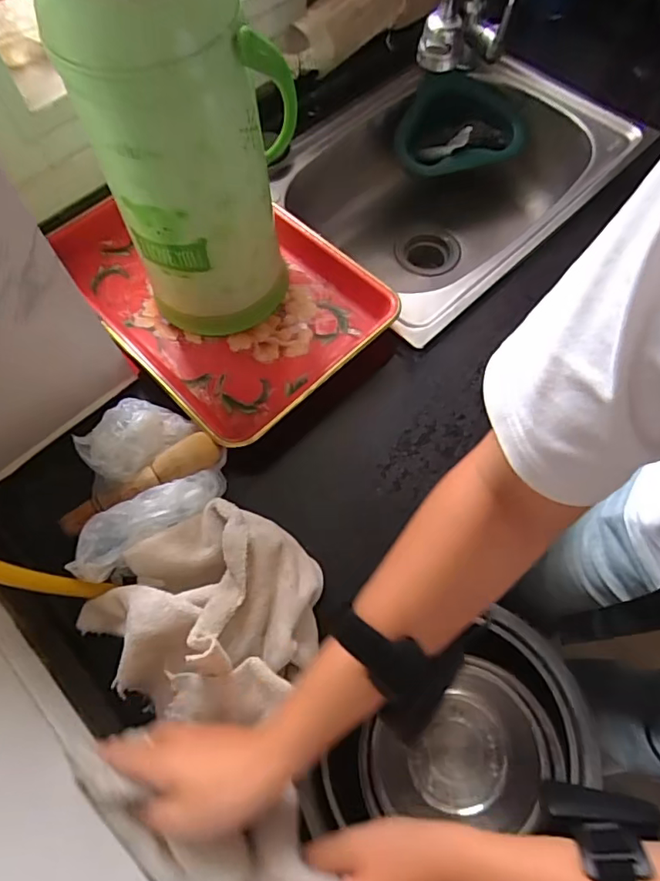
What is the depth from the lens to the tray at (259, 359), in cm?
63.2
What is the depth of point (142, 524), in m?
0.471
